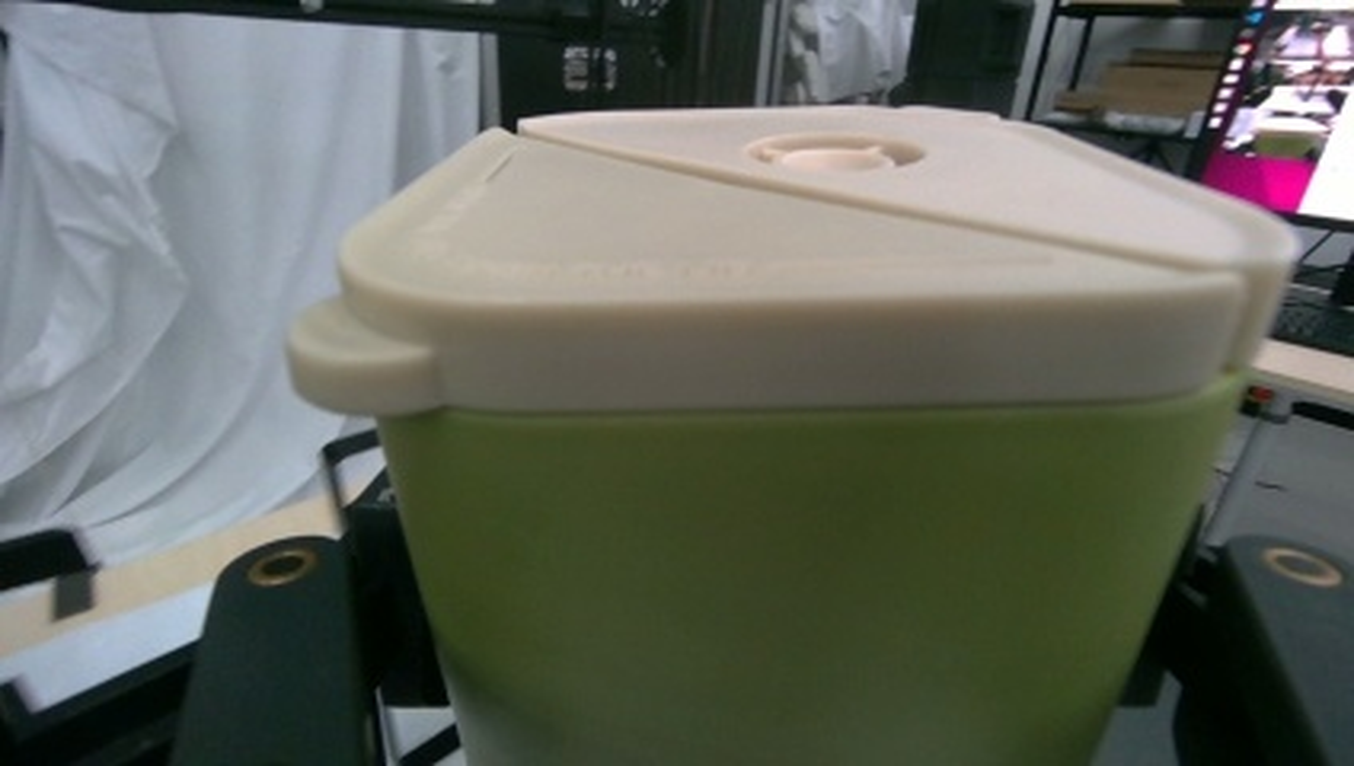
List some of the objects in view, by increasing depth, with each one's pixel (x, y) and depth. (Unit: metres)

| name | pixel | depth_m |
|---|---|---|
| black keyboard | [1310, 323] | 1.114 |
| computer monitor | [1278, 116] | 1.135 |
| white curtain | [177, 189] | 1.359 |
| cardboard box | [1211, 62] | 2.296 |
| white curtain | [835, 49] | 2.426 |
| cardboard box | [1122, 87] | 2.461 |
| cardboard box | [1071, 100] | 2.614 |
| black metal shelf | [1148, 148] | 2.619 |

